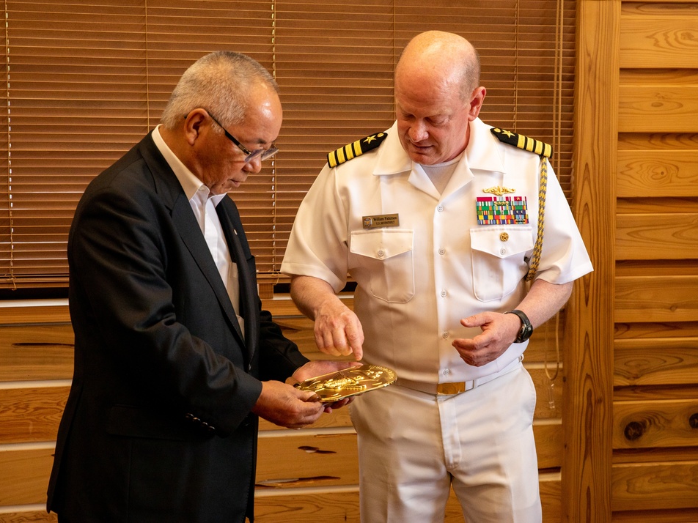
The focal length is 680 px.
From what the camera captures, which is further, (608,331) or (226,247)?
(608,331)

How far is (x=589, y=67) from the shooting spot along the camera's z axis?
2515mm

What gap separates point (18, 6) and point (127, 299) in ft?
5.07

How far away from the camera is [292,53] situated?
246cm

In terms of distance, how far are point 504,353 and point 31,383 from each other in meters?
1.72

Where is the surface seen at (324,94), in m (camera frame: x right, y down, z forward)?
(-0.09, -0.61, 2.50)

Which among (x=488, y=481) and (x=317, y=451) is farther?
(x=317, y=451)

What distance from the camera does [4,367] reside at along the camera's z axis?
245cm

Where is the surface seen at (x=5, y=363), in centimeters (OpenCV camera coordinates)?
(-122, 36, 245)

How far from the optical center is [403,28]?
2500 mm

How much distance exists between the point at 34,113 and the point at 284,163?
878 mm

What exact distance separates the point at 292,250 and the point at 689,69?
68.9 inches

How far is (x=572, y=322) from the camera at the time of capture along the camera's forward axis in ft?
8.50

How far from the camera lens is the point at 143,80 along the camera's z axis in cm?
241

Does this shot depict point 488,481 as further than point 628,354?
No

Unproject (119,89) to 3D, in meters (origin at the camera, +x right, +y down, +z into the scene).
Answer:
(-0.80, -0.60, 2.41)

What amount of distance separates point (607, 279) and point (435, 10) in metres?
1.19

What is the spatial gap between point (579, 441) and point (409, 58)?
66.7 inches

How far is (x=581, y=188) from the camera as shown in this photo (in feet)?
8.35

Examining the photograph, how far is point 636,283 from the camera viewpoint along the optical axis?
103 inches

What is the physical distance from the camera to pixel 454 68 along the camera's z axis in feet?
5.51
